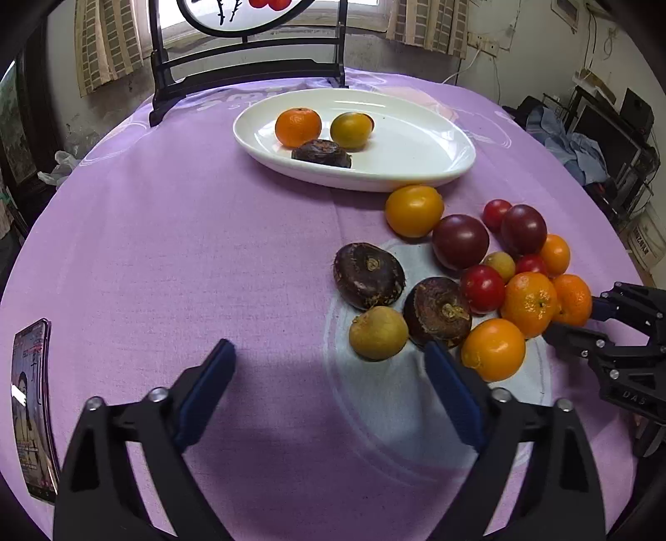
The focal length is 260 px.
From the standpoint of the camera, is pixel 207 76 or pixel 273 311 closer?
pixel 273 311

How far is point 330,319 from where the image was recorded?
14.1 cm

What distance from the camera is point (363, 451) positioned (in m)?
0.101

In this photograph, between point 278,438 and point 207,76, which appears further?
point 207,76

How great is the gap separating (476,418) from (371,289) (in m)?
0.084

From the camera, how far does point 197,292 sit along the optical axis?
0.473ft

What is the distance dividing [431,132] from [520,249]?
201 mm

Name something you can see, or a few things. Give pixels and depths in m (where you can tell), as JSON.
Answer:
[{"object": "phone", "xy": [33, 408]}, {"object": "water chestnut", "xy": [437, 312]}, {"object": "dark wooden stand", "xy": [246, 71], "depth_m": 0.348}, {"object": "small yellow fruit", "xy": [378, 333], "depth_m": 0.115}]

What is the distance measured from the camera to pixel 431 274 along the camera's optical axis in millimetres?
163

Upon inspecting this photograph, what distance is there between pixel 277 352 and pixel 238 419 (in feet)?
0.137

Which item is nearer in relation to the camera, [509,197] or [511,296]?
[511,296]

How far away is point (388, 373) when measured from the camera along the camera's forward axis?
12.5 cm

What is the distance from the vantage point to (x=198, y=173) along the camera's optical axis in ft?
0.701

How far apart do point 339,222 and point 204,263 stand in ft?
0.325

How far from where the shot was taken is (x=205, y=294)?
5.67 inches

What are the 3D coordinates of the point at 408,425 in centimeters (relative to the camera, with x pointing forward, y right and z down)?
(10.8, 4.0, 7.6)

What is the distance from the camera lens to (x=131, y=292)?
0.139 m

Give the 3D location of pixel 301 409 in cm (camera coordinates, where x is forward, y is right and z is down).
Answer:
(11.2, -1.4, 6.6)
